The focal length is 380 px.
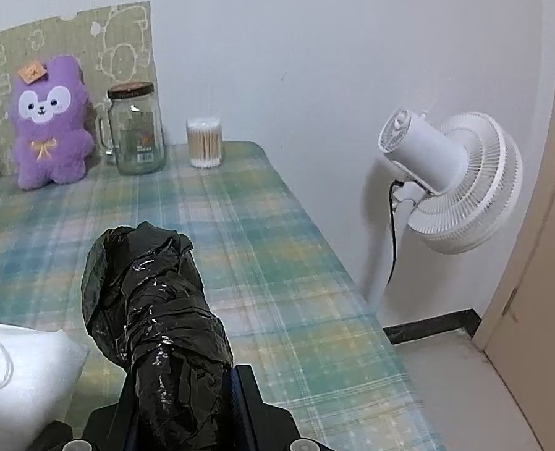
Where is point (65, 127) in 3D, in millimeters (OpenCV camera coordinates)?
(-323, -167, 524)

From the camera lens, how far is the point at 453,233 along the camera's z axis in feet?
2.066

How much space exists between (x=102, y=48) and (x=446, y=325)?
1350 millimetres

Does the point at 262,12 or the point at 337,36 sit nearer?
the point at 262,12

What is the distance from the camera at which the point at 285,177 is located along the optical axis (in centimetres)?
79.6

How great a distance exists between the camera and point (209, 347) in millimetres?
94

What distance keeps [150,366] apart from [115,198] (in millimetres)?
469

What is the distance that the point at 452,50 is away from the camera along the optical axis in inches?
29.58

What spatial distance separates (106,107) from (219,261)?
41.7 cm

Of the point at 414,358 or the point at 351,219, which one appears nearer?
the point at 351,219

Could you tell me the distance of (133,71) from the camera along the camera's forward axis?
602 millimetres

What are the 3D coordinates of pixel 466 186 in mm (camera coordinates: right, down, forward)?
(345, -80, 629)

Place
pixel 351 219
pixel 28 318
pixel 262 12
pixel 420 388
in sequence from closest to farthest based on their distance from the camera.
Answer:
pixel 28 318, pixel 262 12, pixel 351 219, pixel 420 388

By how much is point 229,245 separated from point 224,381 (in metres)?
0.321

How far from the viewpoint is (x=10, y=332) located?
0.370ft

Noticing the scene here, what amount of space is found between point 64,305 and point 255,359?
0.621 feet

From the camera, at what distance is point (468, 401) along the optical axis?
106.5cm

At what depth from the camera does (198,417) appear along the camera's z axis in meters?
0.080

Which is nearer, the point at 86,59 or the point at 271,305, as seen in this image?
the point at 271,305

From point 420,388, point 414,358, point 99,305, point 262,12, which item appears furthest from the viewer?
point 414,358

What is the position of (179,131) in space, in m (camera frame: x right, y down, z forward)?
(-0.175, -0.179, 0.682)

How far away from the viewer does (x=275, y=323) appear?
0.316m

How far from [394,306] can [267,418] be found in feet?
3.765
